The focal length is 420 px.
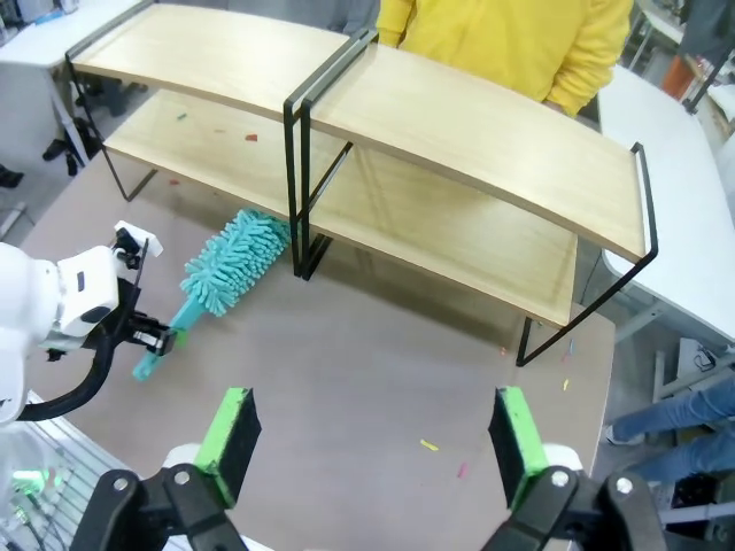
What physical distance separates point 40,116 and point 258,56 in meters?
2.220

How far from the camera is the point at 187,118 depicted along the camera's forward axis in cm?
64.1

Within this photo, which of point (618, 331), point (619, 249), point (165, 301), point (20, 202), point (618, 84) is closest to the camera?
point (619, 249)

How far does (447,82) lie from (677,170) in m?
1.095

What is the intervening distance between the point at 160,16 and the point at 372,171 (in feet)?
1.465

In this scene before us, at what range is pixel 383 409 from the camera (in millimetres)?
613

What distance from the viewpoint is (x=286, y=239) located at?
64.6 centimetres

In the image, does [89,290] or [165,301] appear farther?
[165,301]

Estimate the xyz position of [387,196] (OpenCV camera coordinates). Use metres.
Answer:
(0.029, -0.129, 0.604)

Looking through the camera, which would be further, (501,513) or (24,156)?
(24,156)

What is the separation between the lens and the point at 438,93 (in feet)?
1.490

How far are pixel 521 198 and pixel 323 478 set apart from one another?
458mm

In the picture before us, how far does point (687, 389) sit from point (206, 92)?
6.794 feet

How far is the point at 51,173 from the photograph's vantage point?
1.714 meters

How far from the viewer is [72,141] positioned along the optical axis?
59.64 inches

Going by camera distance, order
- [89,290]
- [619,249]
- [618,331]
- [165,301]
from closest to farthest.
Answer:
1. [89,290]
2. [619,249]
3. [165,301]
4. [618,331]

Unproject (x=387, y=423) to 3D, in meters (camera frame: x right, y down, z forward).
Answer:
(0.030, 0.211, 0.604)

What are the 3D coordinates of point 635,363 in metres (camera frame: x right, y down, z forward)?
(1.275, 0.377, 1.659)

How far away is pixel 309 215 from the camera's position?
0.569m

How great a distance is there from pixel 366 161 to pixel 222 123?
26.0 centimetres

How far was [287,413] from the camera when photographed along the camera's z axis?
592mm

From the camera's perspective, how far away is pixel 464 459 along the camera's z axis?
587 mm

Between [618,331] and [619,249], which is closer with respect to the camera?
[619,249]
